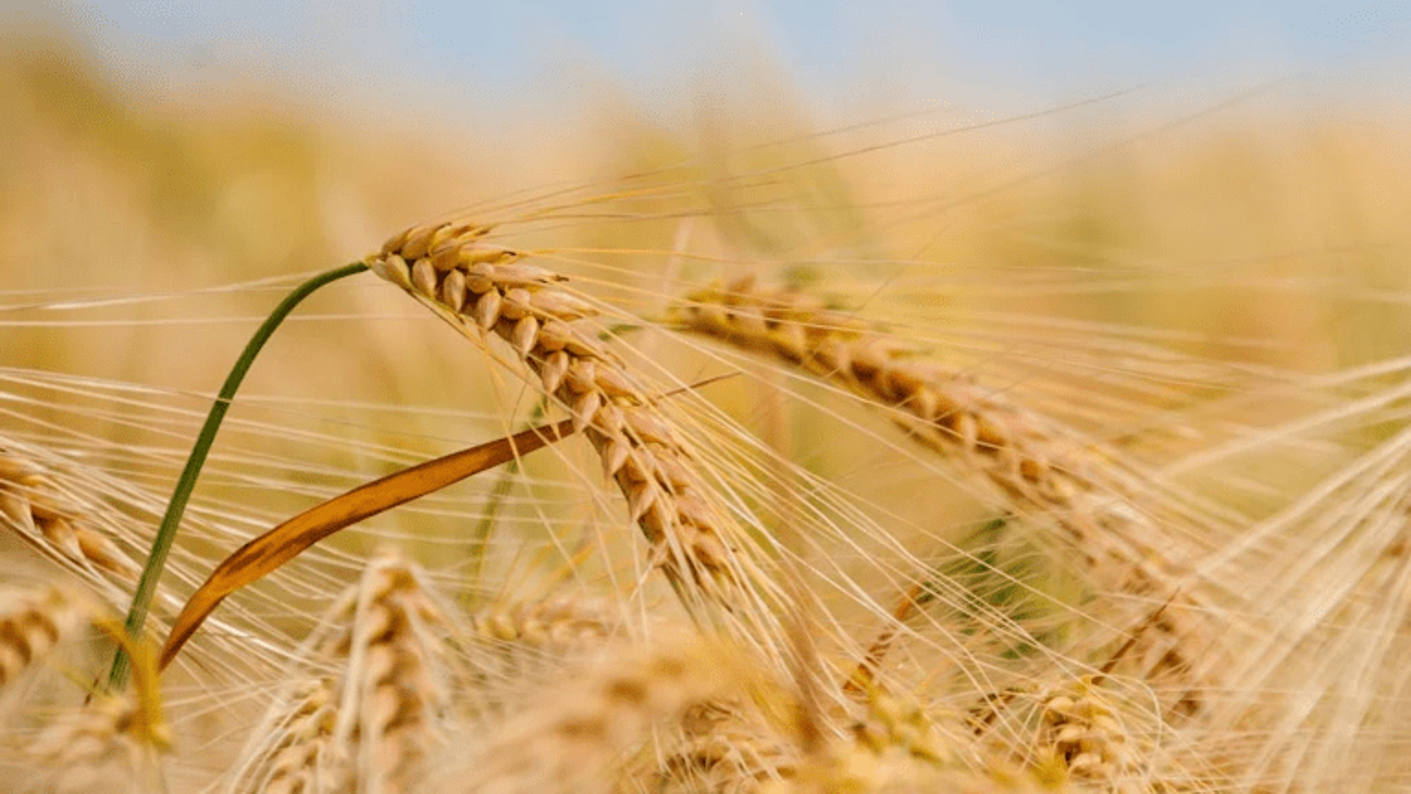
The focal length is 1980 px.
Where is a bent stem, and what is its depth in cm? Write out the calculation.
Pixel: (201, 462)
Opposite edges: (109, 686), (340, 267)
Apparent size = sqrt((340 - 109)^2 + (686 - 267)^2) = 478 px
True size ≈ 6.4 cm
Depth = focal length * true size / apparent size = 1980 * 6.4 / 478 = 26.5 cm
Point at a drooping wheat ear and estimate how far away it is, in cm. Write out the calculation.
Pixel: (970, 442)
Opposite edges: (735, 283), (1209, 640)
Apparent size = sqrt((1209 - 735)^2 + (640 - 283)^2) = 593 px
True size ≈ 10.1 cm
Depth = focal length * true size / apparent size = 1980 * 10.1 / 593 = 33.7 cm
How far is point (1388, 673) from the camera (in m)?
0.30
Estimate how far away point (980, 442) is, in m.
0.34
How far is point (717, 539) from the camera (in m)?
0.26
